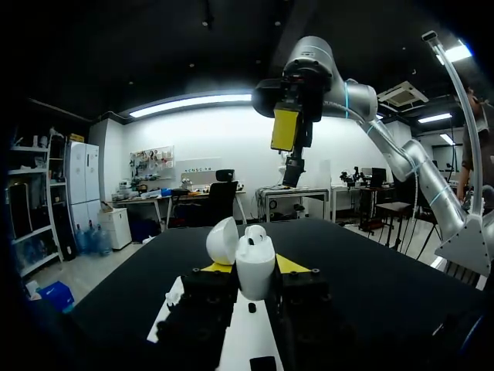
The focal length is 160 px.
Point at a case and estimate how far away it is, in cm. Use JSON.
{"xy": [255, 267], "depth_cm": 9.0}
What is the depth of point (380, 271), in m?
0.232
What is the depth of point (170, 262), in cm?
33.4
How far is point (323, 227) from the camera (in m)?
0.561
